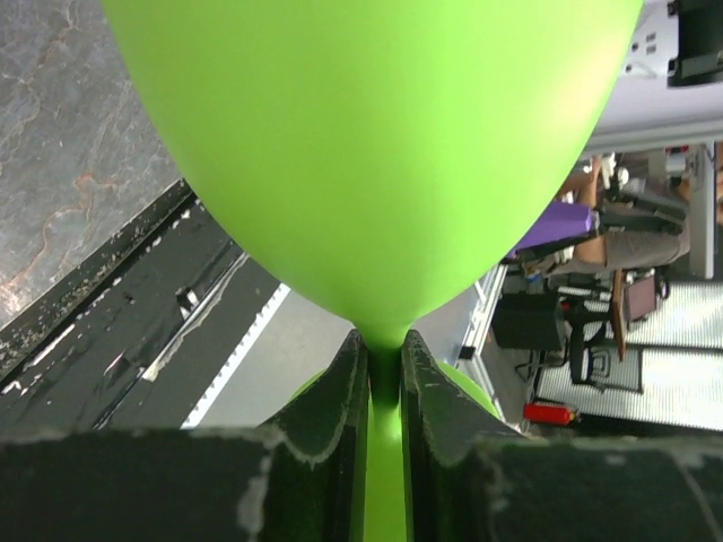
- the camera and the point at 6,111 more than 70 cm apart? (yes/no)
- No.
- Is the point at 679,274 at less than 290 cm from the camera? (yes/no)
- No.
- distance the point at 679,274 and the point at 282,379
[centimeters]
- Looks like 446.5 cm.
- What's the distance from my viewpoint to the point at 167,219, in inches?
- Estimated at 14.8 in.
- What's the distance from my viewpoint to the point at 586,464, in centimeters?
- 3.1 cm from the camera.
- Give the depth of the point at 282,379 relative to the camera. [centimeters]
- Somewhere near 47.3 cm.
